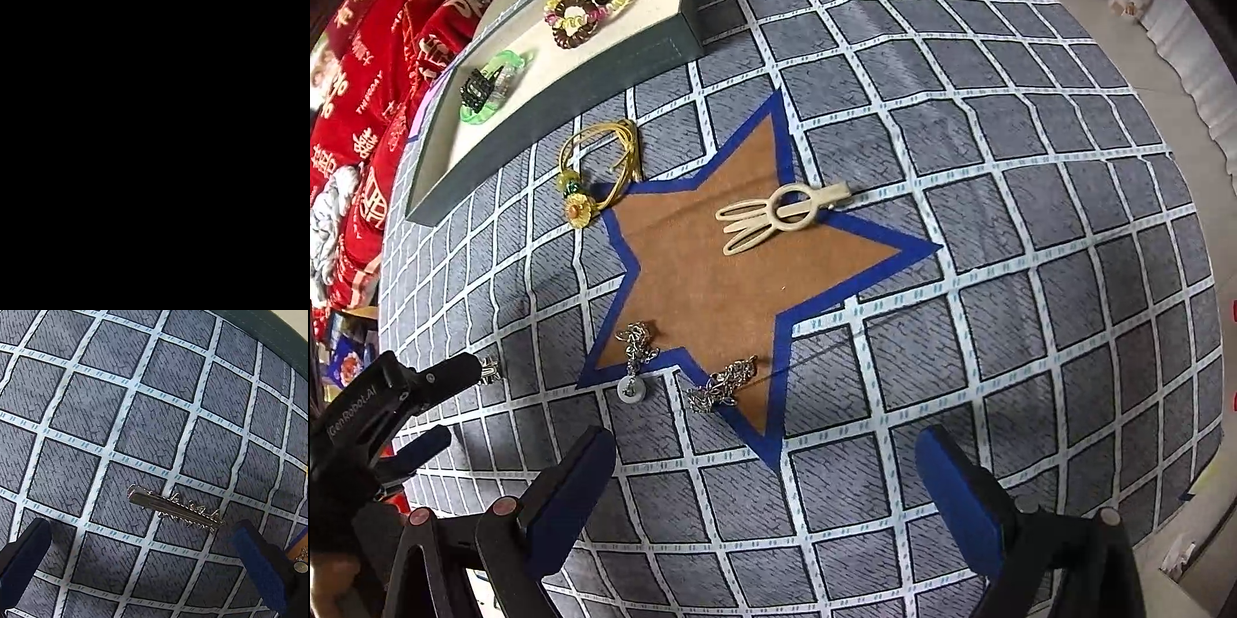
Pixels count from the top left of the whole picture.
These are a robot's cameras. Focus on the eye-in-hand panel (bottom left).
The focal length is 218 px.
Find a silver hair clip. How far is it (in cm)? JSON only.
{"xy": [176, 512], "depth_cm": 13.6}
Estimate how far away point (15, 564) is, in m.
0.071
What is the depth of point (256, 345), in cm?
15.0
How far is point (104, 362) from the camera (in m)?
0.131
